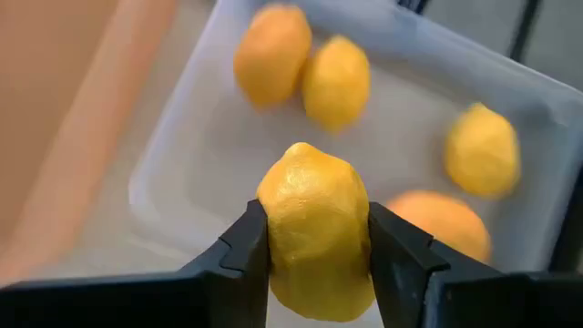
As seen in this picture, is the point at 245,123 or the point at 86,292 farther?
the point at 245,123

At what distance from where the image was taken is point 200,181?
9.41 inches

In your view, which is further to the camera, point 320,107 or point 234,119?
point 234,119

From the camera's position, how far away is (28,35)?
23.5 centimetres

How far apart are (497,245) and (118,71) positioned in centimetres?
33.2

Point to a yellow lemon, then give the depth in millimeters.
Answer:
(317, 227), 89 millimeters

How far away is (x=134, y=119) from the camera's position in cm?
23.8

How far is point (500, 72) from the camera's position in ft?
0.695

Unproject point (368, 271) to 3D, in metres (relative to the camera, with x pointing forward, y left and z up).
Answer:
(0.093, -0.023, -0.034)

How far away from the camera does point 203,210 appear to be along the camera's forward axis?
0.238 m

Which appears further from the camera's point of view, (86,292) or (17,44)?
(17,44)

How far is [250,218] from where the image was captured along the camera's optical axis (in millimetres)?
88

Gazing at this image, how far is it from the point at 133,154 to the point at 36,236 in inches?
3.75

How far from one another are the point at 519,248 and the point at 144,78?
317 millimetres

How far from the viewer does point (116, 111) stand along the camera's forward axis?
0.778 feet

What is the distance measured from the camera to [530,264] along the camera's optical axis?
205 mm

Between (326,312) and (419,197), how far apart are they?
13.9 cm

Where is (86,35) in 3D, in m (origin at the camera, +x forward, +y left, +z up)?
(0.239, 0.172, 0.106)
